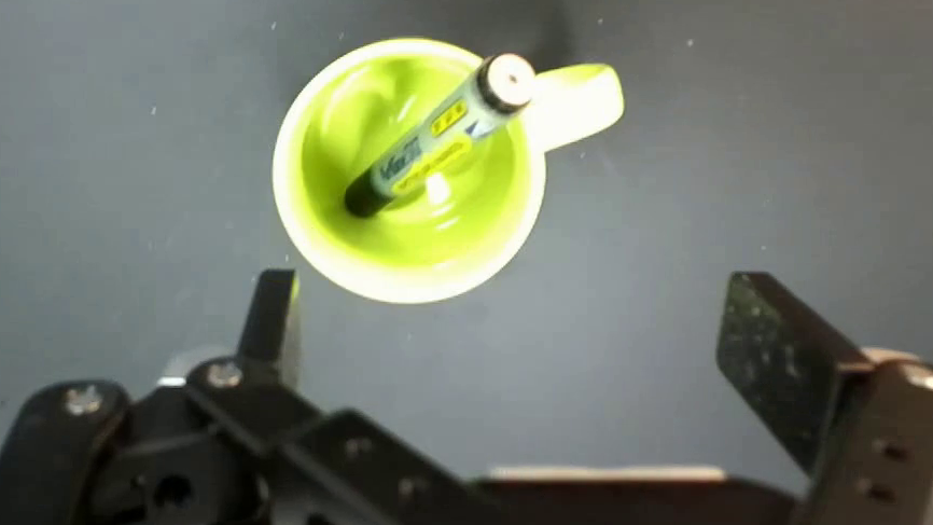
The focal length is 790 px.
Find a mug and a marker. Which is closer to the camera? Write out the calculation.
Mug: at (413, 254), depth ≈ 28.5 cm
Marker: at (489, 98), depth ≈ 22.1 cm
Depths: 22.1 < 28.5
Answer: marker
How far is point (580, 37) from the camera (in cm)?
33.1
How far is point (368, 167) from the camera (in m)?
0.32
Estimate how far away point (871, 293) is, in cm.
35.2
